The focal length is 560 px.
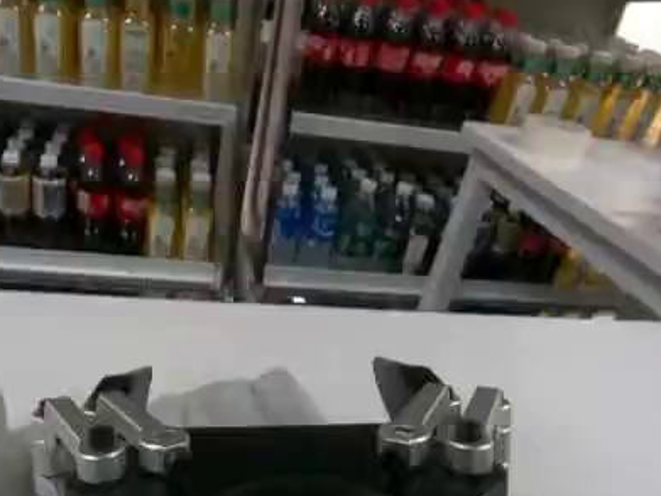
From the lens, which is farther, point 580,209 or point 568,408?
point 580,209

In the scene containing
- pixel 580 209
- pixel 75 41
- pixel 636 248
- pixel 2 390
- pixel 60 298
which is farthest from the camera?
pixel 75 41

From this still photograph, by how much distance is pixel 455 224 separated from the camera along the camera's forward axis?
105.0cm

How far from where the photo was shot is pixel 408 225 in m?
1.246

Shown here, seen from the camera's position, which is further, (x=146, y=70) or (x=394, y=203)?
(x=394, y=203)

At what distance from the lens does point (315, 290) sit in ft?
3.816

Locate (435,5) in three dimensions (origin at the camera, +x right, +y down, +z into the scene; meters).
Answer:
(0.193, -0.455, 1.098)

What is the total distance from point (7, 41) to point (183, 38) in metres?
0.298

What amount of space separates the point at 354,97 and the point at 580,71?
470 millimetres

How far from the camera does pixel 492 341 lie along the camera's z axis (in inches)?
14.62

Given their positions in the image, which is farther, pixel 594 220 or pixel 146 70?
pixel 146 70

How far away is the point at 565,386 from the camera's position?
0.347 metres

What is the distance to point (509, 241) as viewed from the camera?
1.316m

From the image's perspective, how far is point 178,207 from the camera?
110.7cm

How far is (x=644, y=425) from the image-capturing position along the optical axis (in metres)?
0.332

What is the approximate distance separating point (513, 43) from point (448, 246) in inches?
16.97

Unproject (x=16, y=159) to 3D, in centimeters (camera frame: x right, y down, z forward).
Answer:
(-58.4, -16.4, 97.2)

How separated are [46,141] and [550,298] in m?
1.158

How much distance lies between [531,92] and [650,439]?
3.226ft

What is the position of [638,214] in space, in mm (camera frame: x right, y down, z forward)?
(361, -39, 717)

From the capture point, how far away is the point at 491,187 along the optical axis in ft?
3.283

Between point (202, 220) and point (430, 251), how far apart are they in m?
0.510

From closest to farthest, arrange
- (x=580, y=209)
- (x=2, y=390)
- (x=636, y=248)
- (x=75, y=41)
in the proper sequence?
(x=2, y=390), (x=636, y=248), (x=580, y=209), (x=75, y=41)
